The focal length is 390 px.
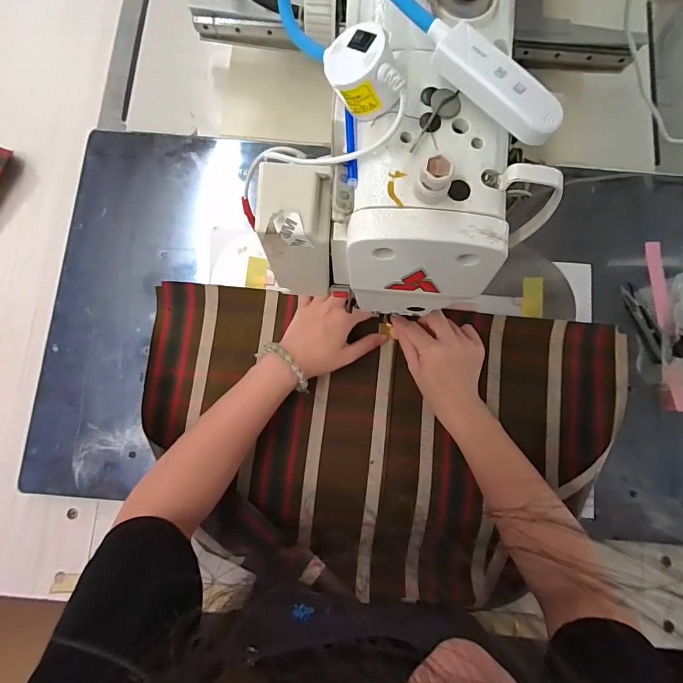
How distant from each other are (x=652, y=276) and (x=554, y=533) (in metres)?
0.338

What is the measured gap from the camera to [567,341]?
46.2 centimetres

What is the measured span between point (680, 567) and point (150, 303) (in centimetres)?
70.6

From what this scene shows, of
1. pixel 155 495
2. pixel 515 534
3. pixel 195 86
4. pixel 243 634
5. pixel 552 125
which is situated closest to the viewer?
pixel 552 125

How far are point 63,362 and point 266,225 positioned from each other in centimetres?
37.5

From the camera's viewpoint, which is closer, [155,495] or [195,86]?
[155,495]

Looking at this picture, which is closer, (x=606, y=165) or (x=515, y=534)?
(x=515, y=534)

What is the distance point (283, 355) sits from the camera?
413 mm

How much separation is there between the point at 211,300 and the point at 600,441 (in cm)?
47.7

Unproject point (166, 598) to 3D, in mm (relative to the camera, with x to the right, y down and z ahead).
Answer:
(-145, 212, 323)

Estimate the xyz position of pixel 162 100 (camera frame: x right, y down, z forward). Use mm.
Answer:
(-241, -325, 528)

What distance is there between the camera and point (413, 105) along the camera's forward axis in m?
0.229

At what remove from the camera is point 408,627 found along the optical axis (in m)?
0.353

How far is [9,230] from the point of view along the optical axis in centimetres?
50.0

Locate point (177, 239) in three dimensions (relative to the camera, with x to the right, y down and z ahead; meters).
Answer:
(-0.207, -0.128, 0.493)

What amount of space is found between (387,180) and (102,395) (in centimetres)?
41.0

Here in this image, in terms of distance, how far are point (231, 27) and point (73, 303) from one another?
1.288 ft

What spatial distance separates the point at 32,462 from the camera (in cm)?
43.6

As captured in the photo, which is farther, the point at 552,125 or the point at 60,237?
the point at 60,237

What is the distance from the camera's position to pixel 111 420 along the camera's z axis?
0.448 m

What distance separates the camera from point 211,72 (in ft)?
1.736

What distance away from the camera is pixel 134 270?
0.476 metres

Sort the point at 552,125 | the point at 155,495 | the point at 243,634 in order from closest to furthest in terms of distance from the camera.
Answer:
the point at 552,125, the point at 243,634, the point at 155,495
